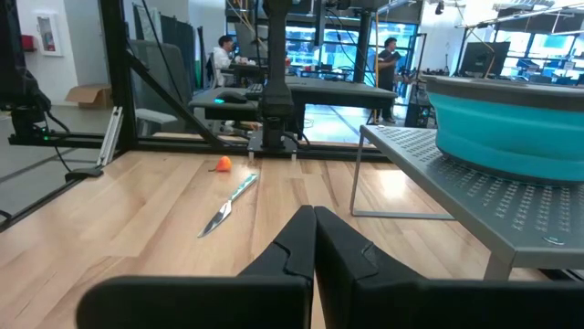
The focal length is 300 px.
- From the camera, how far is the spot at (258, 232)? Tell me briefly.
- 0.44 m.
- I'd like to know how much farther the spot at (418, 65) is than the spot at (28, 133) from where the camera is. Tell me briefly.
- Estimated 3.58 m.
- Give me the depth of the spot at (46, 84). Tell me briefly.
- 3.95 m or so.
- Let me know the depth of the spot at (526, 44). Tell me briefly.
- Close to 3.91 m.
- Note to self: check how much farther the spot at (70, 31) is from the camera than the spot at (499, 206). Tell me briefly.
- 3.67 m behind.
